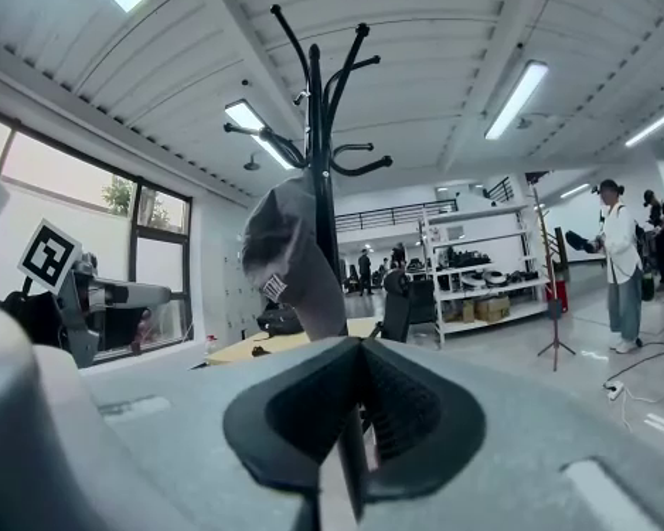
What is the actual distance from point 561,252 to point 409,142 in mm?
4415

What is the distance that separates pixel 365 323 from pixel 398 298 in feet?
1.611

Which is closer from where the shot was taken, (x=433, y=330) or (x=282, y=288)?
(x=282, y=288)

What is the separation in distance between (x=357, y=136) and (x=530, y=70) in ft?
6.550

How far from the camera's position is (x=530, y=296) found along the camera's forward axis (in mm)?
2693

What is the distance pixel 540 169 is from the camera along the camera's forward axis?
2.501m

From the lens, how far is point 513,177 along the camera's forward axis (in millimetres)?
2706

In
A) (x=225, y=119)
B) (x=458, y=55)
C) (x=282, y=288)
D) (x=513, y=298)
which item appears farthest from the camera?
(x=513, y=298)

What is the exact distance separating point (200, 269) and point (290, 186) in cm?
321.1

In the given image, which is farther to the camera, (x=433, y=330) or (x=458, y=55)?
(x=433, y=330)

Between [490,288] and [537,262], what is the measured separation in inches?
38.38

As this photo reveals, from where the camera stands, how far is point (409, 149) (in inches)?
104.70

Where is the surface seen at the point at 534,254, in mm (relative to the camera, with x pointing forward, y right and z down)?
(2469, 3159, -66)

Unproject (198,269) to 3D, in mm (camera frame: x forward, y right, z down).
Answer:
(2948, -1947, 105)

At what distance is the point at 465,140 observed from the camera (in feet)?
6.947

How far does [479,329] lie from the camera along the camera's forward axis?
8.862 feet

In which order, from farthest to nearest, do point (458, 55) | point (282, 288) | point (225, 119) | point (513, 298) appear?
point (513, 298) → point (225, 119) → point (458, 55) → point (282, 288)

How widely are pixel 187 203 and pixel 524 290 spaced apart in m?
5.758

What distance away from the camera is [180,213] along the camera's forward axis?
2.946 metres

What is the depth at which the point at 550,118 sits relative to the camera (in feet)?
4.955

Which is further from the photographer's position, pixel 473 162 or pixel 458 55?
pixel 473 162

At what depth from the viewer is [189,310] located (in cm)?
299.4

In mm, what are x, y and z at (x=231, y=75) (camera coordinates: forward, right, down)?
(1323, -923, -1547)
